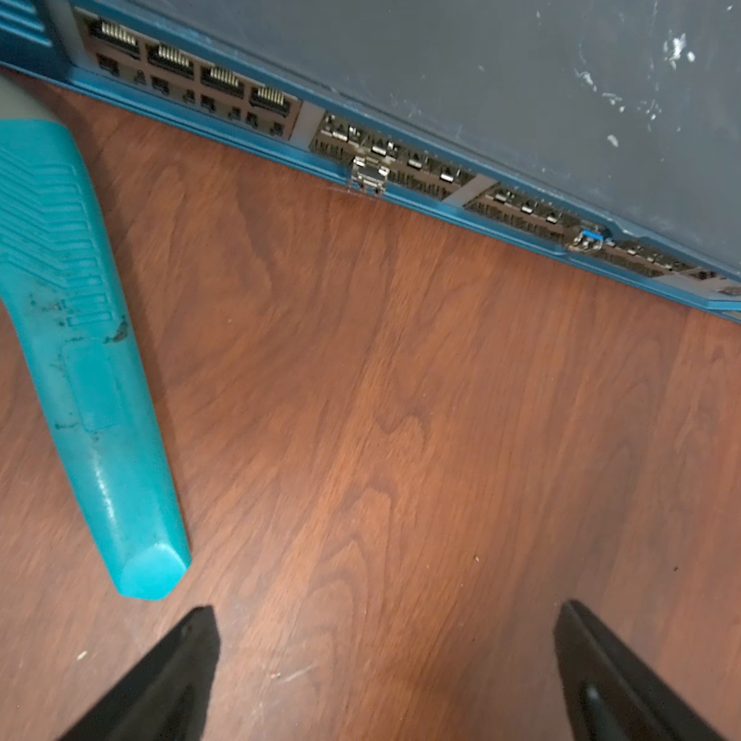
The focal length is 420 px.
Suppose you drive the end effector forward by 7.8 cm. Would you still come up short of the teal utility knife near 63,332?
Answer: No
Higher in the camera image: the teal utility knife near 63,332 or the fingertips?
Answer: The teal utility knife near 63,332
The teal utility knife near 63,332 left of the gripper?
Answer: Yes
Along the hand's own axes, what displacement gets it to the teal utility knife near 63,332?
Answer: Left: 9.6 cm, then up: 4.5 cm, then forward: 5.3 cm
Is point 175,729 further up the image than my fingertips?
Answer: No
